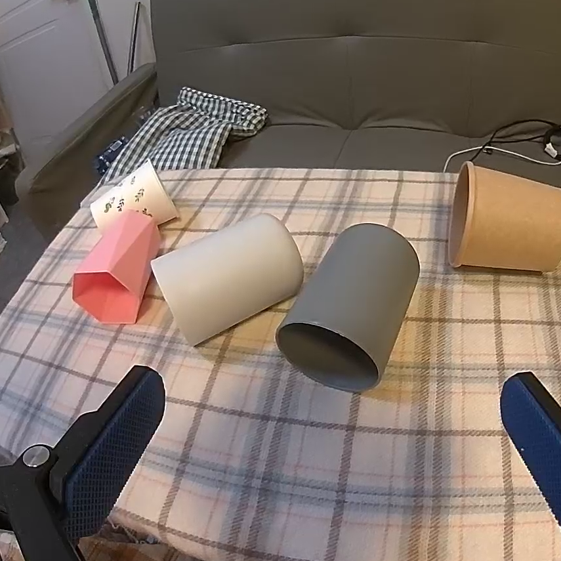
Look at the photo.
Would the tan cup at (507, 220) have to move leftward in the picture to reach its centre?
yes

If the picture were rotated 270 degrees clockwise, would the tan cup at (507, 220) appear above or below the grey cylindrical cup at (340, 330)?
above

